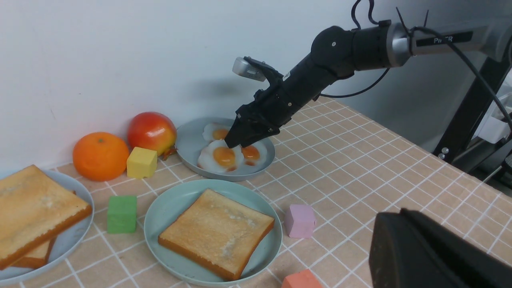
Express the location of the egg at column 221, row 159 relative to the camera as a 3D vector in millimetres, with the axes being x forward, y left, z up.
[632, 65, -19]
